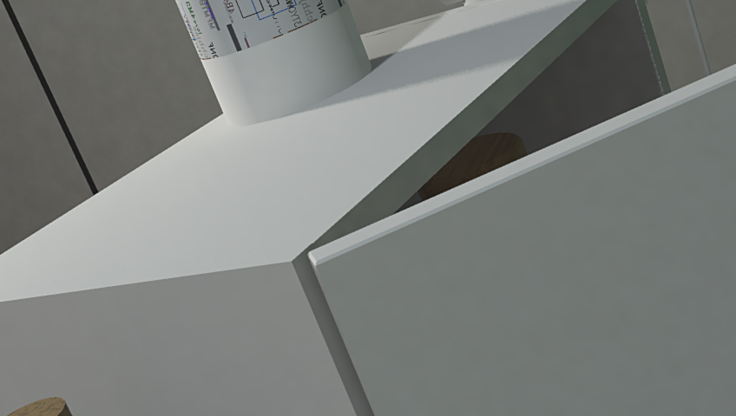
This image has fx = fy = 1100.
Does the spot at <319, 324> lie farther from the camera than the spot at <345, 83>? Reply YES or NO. NO
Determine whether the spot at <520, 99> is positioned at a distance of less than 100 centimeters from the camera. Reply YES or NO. YES
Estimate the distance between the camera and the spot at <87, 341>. roughly 42.1 centimeters
